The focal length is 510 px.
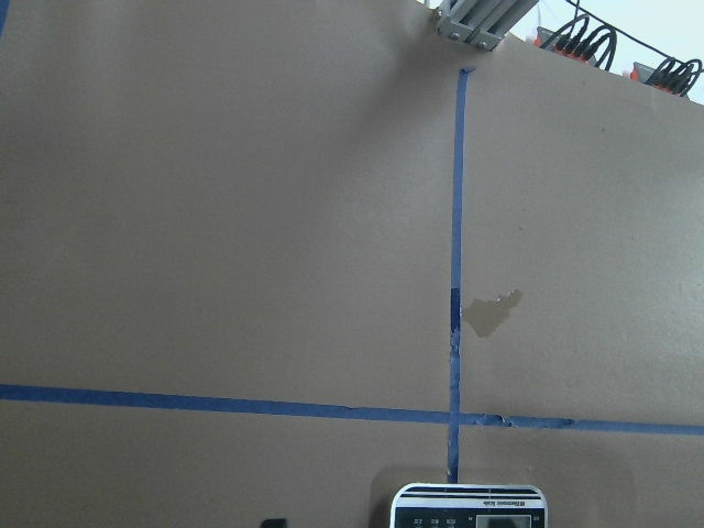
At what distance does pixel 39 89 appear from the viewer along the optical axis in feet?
1.24

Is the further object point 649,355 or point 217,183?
point 649,355

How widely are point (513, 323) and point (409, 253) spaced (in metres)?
0.12

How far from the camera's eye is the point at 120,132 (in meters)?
0.39

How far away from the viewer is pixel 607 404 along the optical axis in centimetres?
51.0

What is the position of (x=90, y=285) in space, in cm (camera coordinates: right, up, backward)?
(-18.7, -1.3, -36.6)

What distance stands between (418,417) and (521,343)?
0.13m

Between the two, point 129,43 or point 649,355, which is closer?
point 129,43

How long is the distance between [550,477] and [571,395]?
80 mm

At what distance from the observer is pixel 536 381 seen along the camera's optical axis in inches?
19.09

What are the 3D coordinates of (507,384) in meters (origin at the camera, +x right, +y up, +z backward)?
(0.143, -0.109, -0.473)

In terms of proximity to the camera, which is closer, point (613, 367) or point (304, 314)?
point (304, 314)

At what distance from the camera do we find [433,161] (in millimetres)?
489

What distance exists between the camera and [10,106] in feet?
1.21

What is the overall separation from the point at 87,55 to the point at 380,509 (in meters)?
0.42

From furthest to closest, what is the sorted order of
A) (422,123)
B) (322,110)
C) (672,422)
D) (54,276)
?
(672,422)
(422,123)
(322,110)
(54,276)

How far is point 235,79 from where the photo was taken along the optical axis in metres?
0.43

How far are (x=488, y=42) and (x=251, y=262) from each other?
33.3cm

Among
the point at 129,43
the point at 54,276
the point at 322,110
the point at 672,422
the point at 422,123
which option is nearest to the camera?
the point at 54,276

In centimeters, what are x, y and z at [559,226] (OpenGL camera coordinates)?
(21.4, 4.2, -53.0)

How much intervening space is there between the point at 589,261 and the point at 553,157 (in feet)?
0.38

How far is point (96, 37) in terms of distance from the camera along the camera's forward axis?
39.9 cm

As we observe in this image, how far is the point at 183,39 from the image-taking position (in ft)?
1.39
